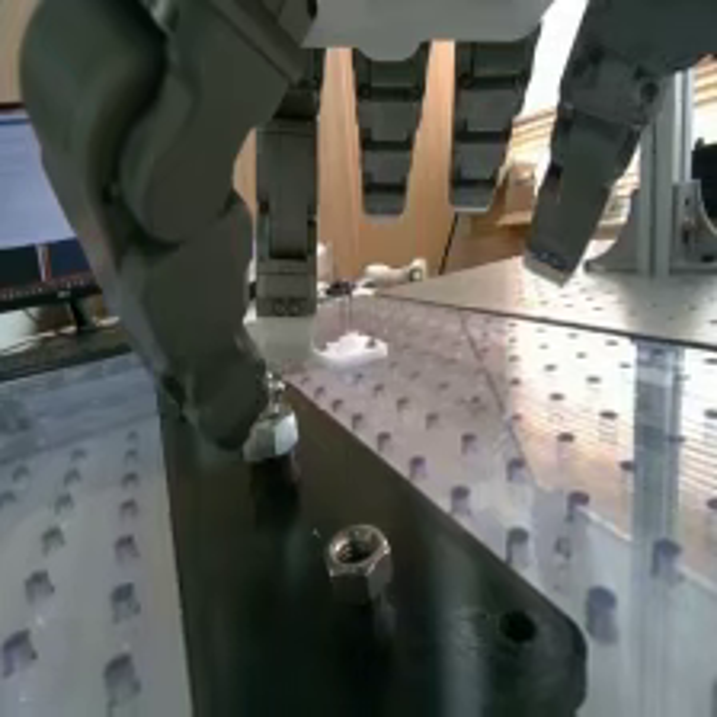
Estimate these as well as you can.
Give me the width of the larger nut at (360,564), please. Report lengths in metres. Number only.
0.012
